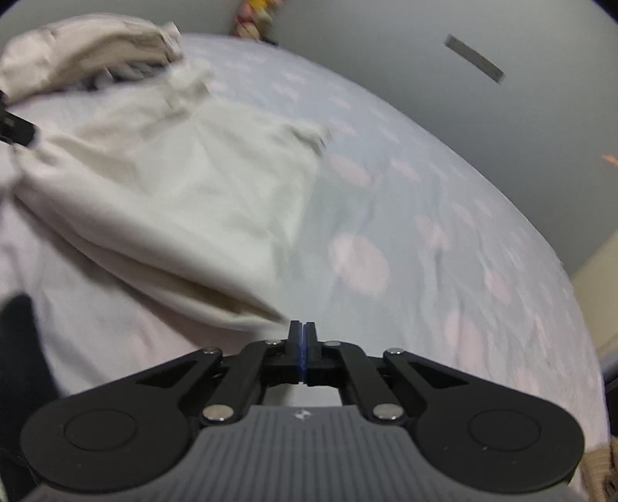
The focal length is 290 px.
depth of the spot at 460,364 (cm):
22.3
the spot at 267,117 compared to the spot at 424,118, nearer:
spot at 267,117
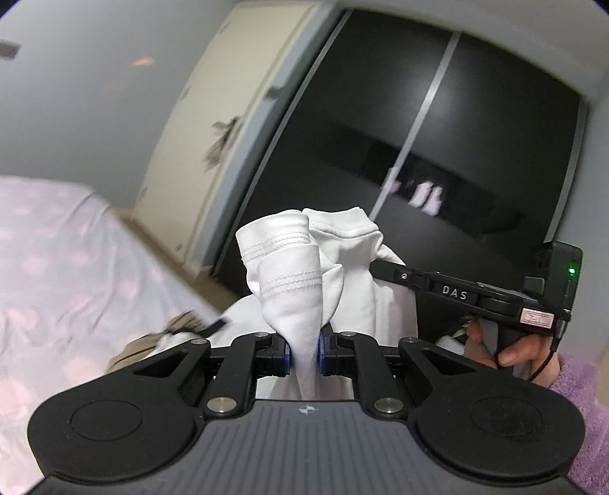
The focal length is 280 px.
depth of the spot at 545,223 (cm):
108.3
the spot at 421,231 compared to the spot at 238,194, nearer:
spot at 421,231
